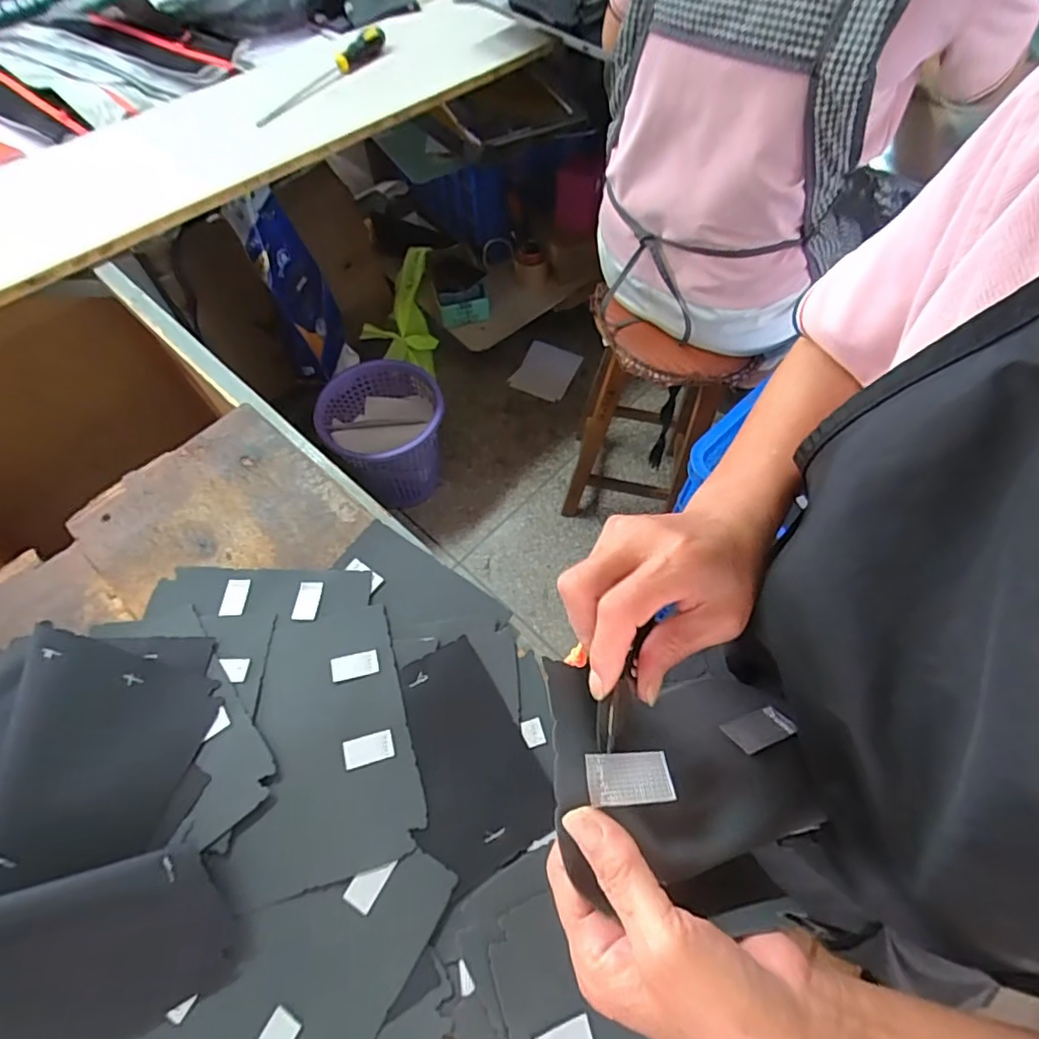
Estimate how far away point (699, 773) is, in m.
0.247
